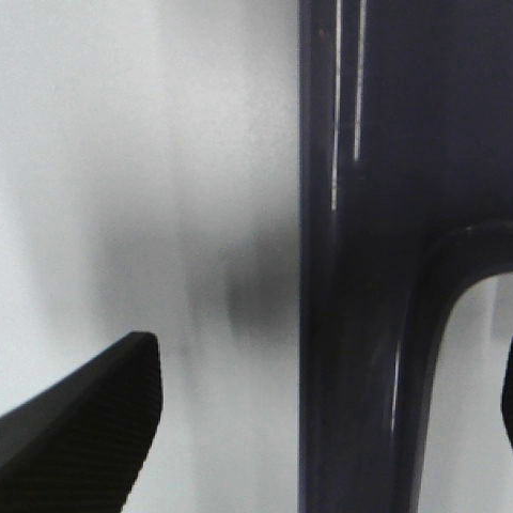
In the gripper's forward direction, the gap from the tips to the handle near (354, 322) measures 1.5 centimeters.
